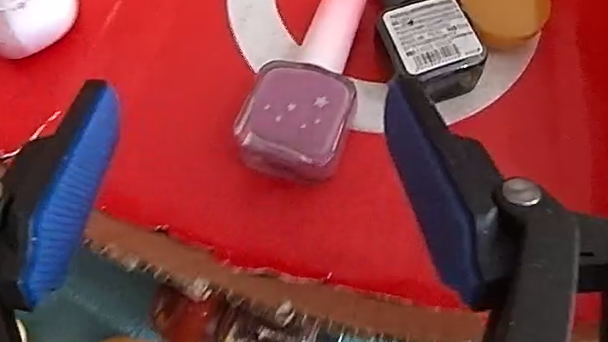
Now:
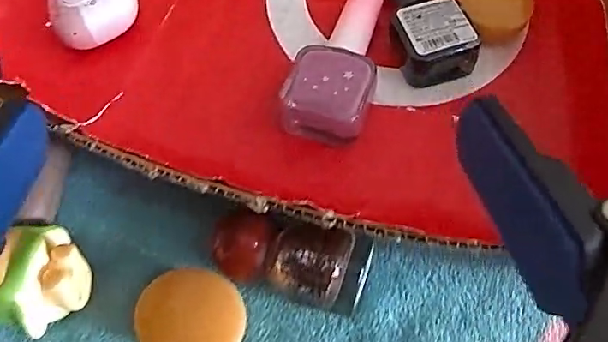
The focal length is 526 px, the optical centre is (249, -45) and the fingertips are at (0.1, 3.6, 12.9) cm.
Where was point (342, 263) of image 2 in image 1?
[308, 340]
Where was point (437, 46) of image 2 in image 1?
[432, 62]
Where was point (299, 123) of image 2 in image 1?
[261, 159]
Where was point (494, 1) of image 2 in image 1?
out of view
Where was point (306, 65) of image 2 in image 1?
[269, 87]
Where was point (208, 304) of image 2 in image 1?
out of view
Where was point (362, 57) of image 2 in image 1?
[339, 75]
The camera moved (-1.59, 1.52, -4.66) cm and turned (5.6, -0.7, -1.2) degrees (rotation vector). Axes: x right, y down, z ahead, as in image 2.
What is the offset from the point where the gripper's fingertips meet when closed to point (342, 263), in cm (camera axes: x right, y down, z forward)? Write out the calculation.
Same point in image 1: (308, 340)
Lens distortion: too large to triangulate
Depth by eye ≈ 14.3 cm
Right of the camera ≈ 2.9 cm
Down from the camera ≈ 9.7 cm
From the fingertips = (right, down, depth) − fingertips = (2.9, 9.7, 14.3) − (0.1, 3.6, 12.9) = (2.8, 6.1, 1.4) cm
Between the fingers? no
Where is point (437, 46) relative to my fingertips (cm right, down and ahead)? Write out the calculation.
Same point in image 1: (432, 62)
Lens distortion: large, but it has little effect on this depth
With the camera's turn undone = (432, 62) rotated by (-5.6, 0.7, 1.2) degrees = (441, 121)
Parallax in y = 121 − 46 = 75 px
Pixels from centre = 121 − (-45) = 166 px
Depth = (focal length × move down − pixels from centre × move ahead) / parallax = (526 × 1.52 − 166 × (-4.66)) / 75 = (799.52 − (-773.56)) / 75 = 1573.08 / 75 = 21.0 cm
Right of the camera ≈ 7.9 cm
Down from the camera ≈ 3.9 cm
From the fingertips = (right, down, depth) − fingertips = (7.9, 3.9, 21.0) − (0.1, 3.6, 12.9) = (7.8, 0.3, 8.1) cm
Between the fingers? no
